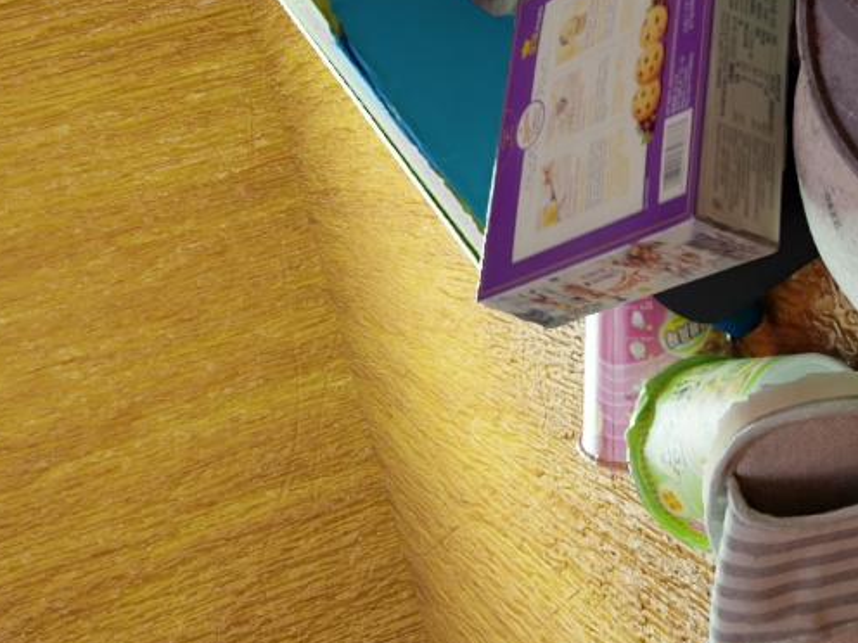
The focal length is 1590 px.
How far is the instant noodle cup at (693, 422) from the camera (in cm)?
76.2
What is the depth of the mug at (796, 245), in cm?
67.1
